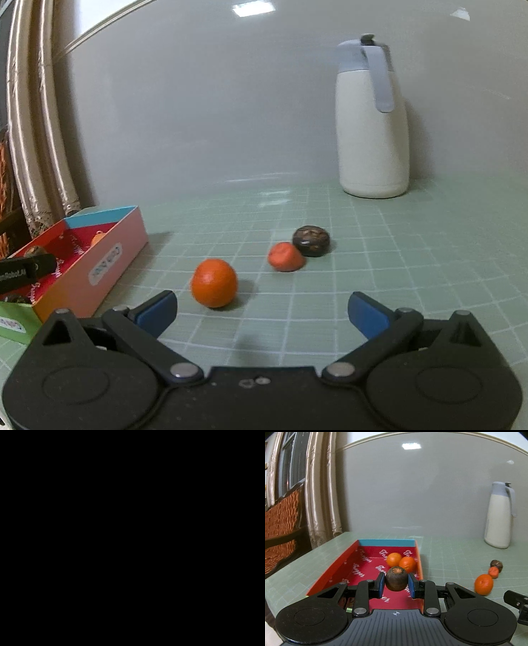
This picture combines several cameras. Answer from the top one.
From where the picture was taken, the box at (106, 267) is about 10 in away.
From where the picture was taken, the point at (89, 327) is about 3 in away.
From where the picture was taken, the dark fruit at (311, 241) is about 11 in away.
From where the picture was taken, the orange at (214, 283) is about 8 in away.
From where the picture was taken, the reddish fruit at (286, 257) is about 10 in away.
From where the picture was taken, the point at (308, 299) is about 8 in away.
